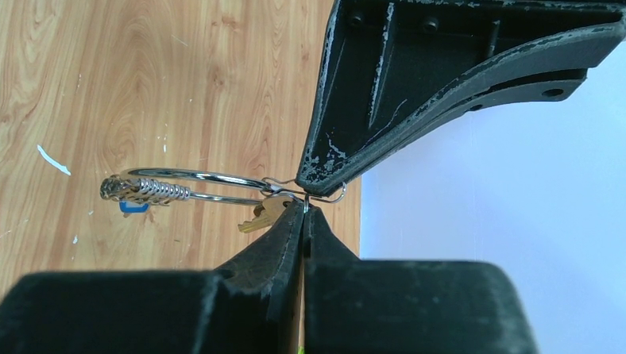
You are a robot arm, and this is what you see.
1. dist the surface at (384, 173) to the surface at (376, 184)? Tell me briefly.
The distance is about 3.1 centimetres.
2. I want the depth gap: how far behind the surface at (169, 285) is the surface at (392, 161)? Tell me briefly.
Estimated 74.4 centimetres.
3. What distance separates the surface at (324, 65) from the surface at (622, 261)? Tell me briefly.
65.9 centimetres or so.
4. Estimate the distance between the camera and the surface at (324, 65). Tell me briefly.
14.1 centimetres from the camera.
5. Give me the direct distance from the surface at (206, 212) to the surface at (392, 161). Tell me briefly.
Just about 47.6 centimetres.
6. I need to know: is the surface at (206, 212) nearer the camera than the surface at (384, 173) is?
yes
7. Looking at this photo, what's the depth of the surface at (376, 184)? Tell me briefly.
The depth is 78.9 centimetres.
